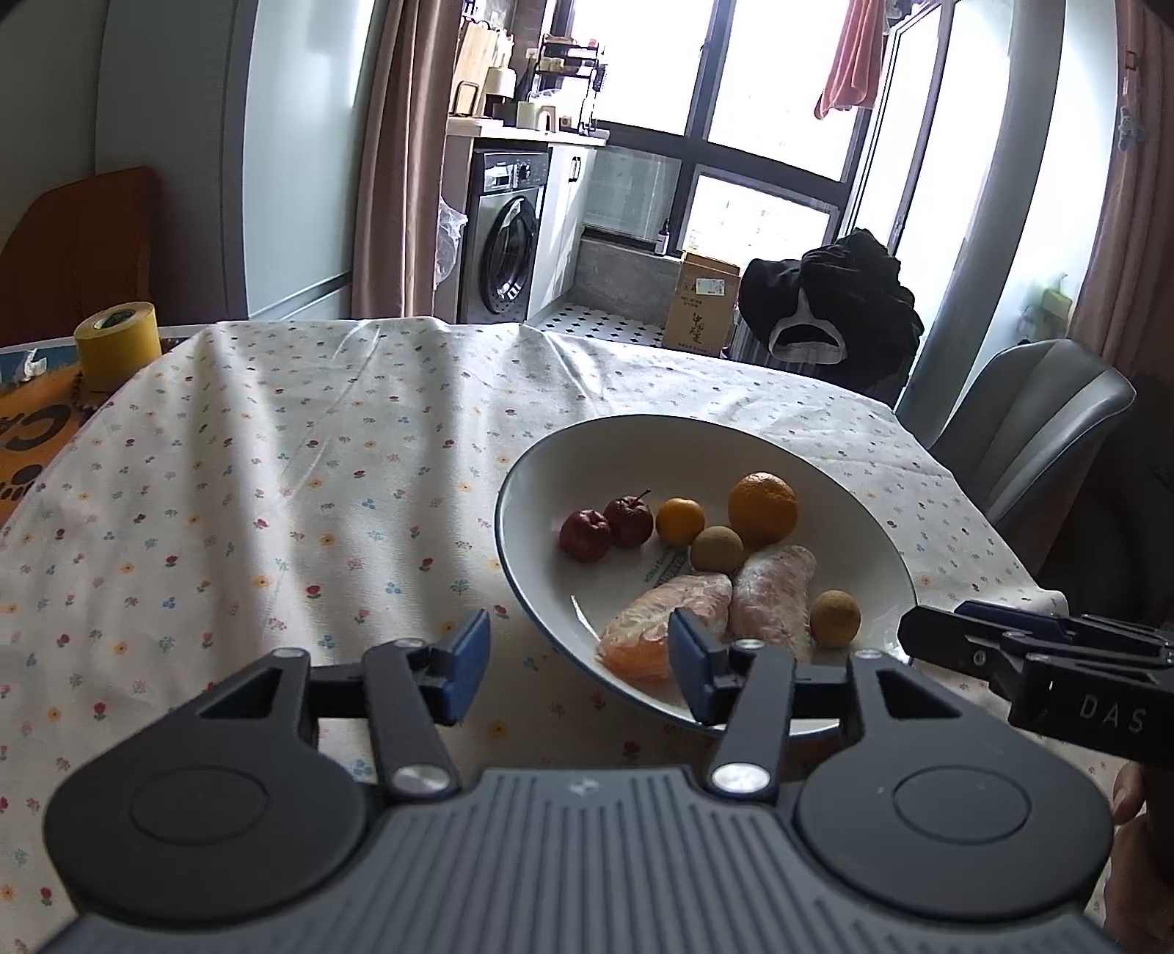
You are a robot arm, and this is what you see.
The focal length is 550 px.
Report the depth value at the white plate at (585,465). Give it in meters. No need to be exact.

I'd say 0.29 m.

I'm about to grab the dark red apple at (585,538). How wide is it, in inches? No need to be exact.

Best guess: 1 in.

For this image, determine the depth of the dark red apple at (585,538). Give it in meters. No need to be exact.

The camera is 0.25 m from the dark red apple at (585,538).

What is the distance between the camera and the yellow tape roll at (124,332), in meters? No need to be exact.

I'd estimate 0.30 m.

